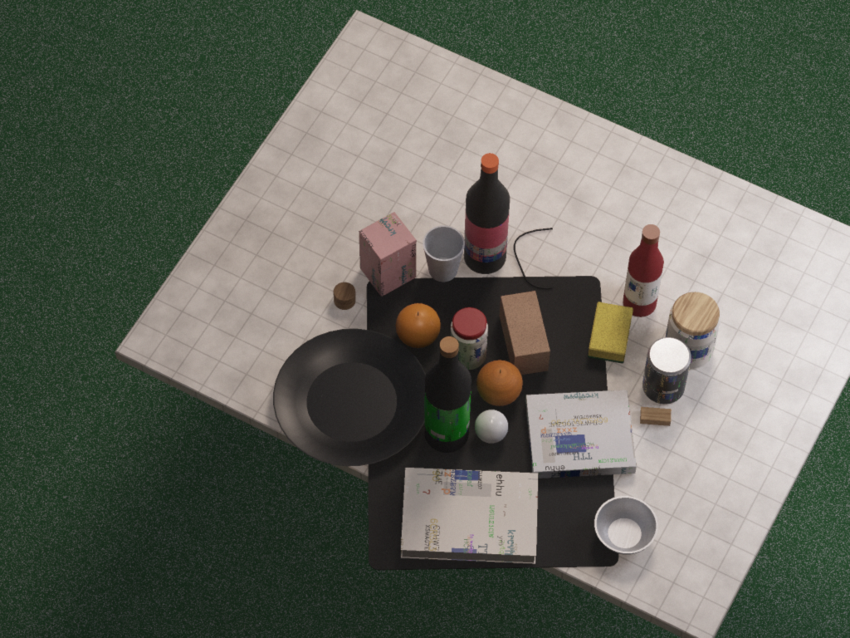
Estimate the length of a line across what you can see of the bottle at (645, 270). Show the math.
Real span ≈ 6.0 cm
Endpoints: (627, 267), (662, 273)
Span in pixels = √((662 − 627)² + (273 − 267)²) = 36 px
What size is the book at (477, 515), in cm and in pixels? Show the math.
Real span ≈ 22.2 cm
Endpoints: (403, 512), (536, 518)
Span in pixels = √((536 − 403)² + (518 − 512)²) = 133 px
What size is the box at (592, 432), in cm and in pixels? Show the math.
Real span ≈ 17.5 cm
Endpoints: (529, 436), (631, 431)
Span in pixels = √((631 − 529)² + (436 − 431)²) = 102 px
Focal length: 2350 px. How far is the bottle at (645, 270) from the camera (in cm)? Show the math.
Distance from the camera = focal length × real span ÷ span in pixels = 2350 × 6.0 ÷ 36 = 391.7 cm
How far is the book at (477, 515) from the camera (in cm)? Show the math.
Distance from the camera = focal length × real span ÷ span in pixels = 2350 × 22.2 ÷ 133 = 392.3 cm
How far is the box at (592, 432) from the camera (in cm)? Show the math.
Distance from the camera = focal length × real span ÷ span in pixels = 2350 × 17.5 ÷ 102 = 403.2 cm
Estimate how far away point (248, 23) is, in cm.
540.8
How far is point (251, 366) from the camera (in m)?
4.08
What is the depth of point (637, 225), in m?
4.24
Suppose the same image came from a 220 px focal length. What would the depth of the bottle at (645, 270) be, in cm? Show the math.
Distance from the camera = focal length × real span ÷ span in pixels = 220 × 6.0 ÷ 36 = 36.7 cm
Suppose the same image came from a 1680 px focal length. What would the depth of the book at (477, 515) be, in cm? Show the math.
Distance from the camera = focal length × real span ÷ span in pixels = 1680 × 22.2 ÷ 133 = 280.4 cm
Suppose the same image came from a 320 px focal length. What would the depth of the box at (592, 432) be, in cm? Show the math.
Distance from the camera = focal length × real span ÷ span in pixels = 320 × 17.5 ÷ 102 = 54.9 cm
